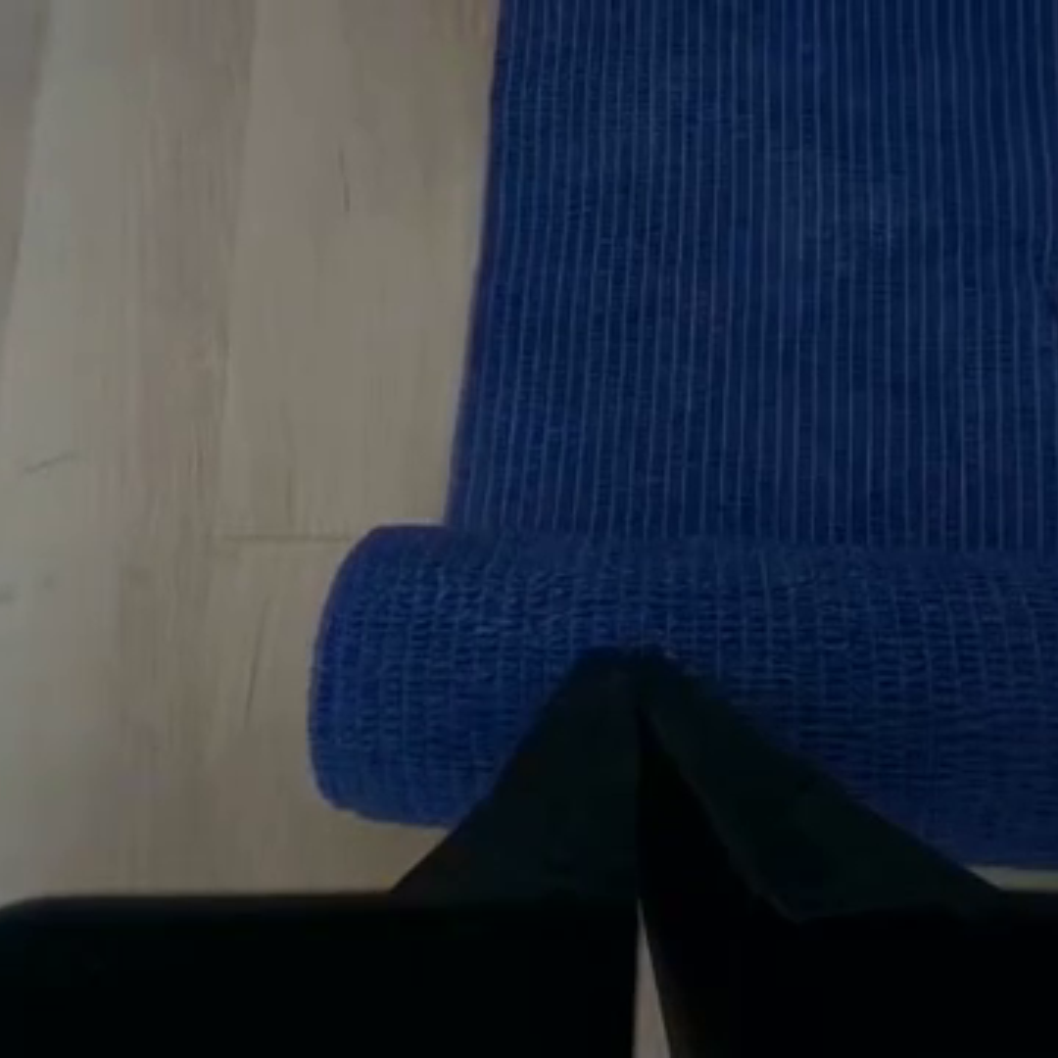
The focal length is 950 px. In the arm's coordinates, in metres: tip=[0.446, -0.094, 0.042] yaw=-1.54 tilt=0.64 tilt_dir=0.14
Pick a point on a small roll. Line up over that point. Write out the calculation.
Small roll: at (994, 686)
Where the gripper would land: (636, 728)
Error right in the image ≈ 0.042 m
Error up in the image ≈ 0.002 m
Image right, in the arm's axes = (cos(yaw), sin(yaw)) = (cos(-1.54), sin(-1.54)) = (0.031, -1.000)
Image up, in the arm's axes = (-sin(yaw), cos(yaw)) = (1.000, 0.031)
Move = error right * image right + error up * image up = 0.042 * (0.031, -1.000) + 0.002 * (1.000, 0.031) = (0.003, -0.042) m
New position = tip + move = (0.446, -0.094) + (0.003, -0.042) = (0.449, -0.136) m
Distance to move = sqrt(0.003^2 + (-0.042)^2) = 0.042 m
Lined up before the move (within 0.02 m)? 0.042 >= 0.02, so no
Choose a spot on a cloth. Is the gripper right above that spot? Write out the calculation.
Cloth: at (771, 486)
Where the gripper would land: (636, 728)
Error right in the image ≈ 0.022 m
Error up in the image ≈ 0.035 m
Image right, in the arm's axes = (cos(yaw), sin(yaw)) = (cos(-1.54), sin(-1.54)) = (0.031, -1.000)
Image up, in the arm's axes = (-sin(yaw), cos(yaw)) = (1.000, 0.031)
Move = error right * image right + error up * image up = 0.022 * (0.031, -1.000) + 0.035 * (1.000, 0.031) = (0.036, -0.021) m
New position = tip + move = (0.446, -0.094) + (0.036, -0.021) = (0.482, -0.115) m
Distance to move = sqrt(0.036^2 + (-0.021)^2) = 0.042 m
Lined up (within 0.02 m)? 0.042 >= 0.02, so no
